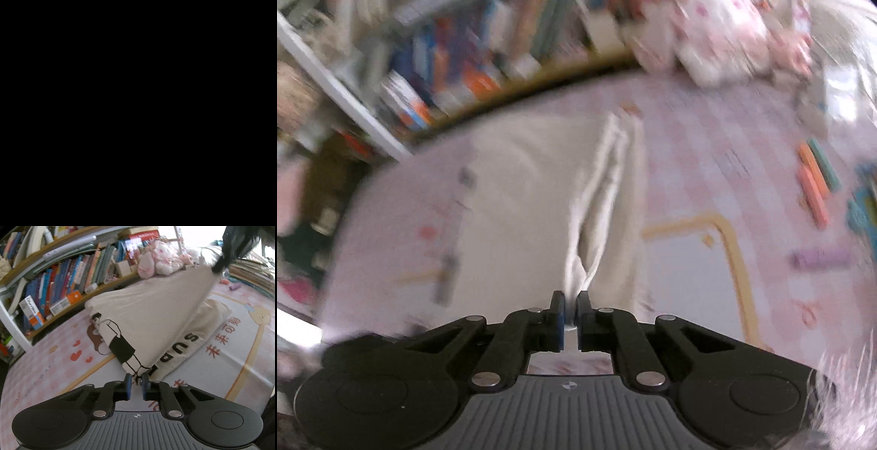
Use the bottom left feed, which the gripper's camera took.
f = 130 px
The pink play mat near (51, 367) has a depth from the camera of 27.0 cm.
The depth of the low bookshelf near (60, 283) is 44.0 cm.
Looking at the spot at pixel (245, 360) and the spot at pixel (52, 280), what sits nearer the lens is the spot at pixel (245, 360).
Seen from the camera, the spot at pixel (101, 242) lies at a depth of 47.6 cm.
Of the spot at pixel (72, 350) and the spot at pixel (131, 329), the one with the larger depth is the spot at pixel (72, 350).
